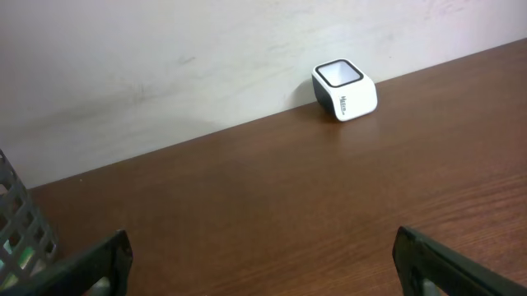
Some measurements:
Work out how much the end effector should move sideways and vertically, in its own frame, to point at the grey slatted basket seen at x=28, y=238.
Left by 25 centimeters, down by 13 centimeters
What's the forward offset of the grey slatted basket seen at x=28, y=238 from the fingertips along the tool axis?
13 centimeters
